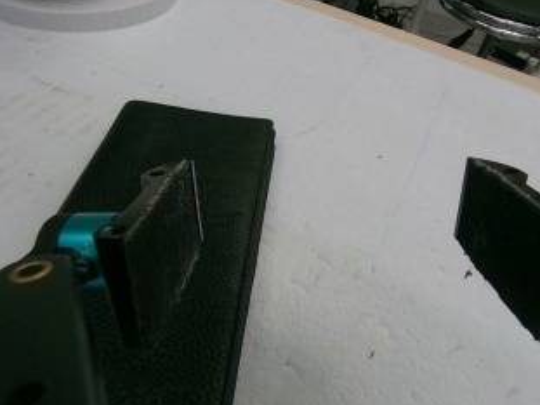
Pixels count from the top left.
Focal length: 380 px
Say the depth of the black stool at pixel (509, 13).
Approximately 78.7 centimeters.
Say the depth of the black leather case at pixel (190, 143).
Approximately 21.5 centimeters.
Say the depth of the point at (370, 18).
Approximately 173.7 centimeters.
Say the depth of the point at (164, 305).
Approximately 8.8 centimeters.
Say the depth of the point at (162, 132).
Approximately 21.9 centimeters.
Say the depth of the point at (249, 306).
Approximately 16.9 centimeters.
